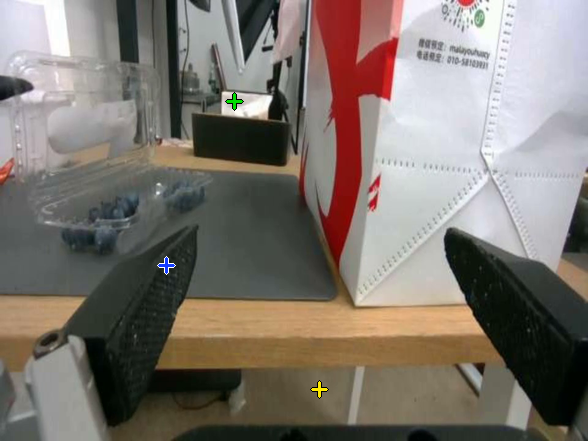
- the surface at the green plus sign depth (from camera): 73.3 cm
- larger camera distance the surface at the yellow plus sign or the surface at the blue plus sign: the surface at the yellow plus sign
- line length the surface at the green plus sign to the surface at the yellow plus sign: 95.4 cm
